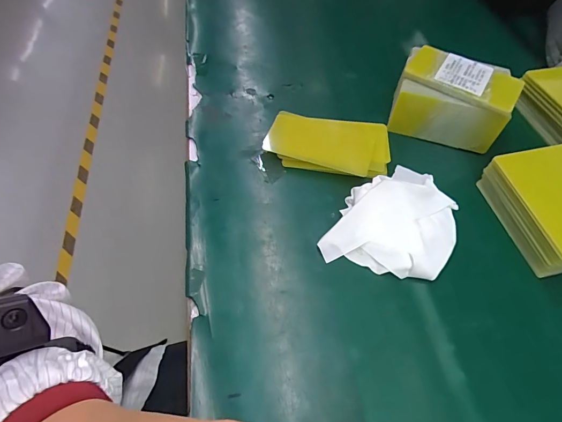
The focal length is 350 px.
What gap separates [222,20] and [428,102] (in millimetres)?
390

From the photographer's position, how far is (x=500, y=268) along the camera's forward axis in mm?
379

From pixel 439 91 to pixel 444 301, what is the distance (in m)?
0.253

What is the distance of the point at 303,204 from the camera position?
41.5cm

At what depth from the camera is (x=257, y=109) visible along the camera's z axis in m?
0.502

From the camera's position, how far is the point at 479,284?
36.8cm

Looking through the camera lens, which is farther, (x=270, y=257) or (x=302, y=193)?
(x=302, y=193)

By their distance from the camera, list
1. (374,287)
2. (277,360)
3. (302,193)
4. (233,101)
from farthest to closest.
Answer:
(233,101) → (302,193) → (374,287) → (277,360)

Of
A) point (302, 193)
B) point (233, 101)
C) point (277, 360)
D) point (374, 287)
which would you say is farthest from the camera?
point (233, 101)

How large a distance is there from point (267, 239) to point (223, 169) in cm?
11.3

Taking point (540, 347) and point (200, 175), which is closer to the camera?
point (540, 347)

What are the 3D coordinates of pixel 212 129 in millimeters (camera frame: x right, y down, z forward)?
(-94, -112, 475)

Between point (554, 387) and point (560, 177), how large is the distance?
0.223 meters

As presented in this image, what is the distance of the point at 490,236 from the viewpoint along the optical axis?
15.82 inches

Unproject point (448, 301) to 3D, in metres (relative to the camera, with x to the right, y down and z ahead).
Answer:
(0.173, 0.093, 0.356)

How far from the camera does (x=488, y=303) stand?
14.09 inches

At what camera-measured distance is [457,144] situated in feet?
1.535

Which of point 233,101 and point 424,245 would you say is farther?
point 233,101

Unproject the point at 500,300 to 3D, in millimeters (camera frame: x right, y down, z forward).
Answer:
(230, 93, 361)

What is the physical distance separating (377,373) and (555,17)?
73.4 centimetres

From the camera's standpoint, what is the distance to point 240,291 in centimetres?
35.5

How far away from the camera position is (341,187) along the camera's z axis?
42.6cm

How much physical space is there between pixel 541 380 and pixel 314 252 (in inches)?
9.46
